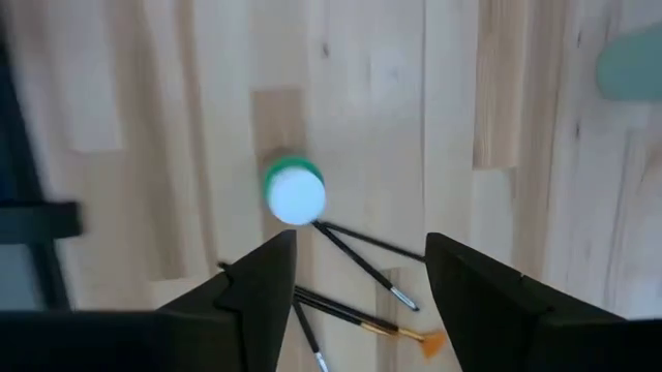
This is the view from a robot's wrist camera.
Does the distance from the fingertips to the green bottle at pixel <295, 193>, in a straight line, come to more than 3.3 centimetres?
Answer:
yep
Does the brushes at pixel <361, 262> fall inside a 28 centimetres radius around the gripper's fingertips?
Answer:
yep
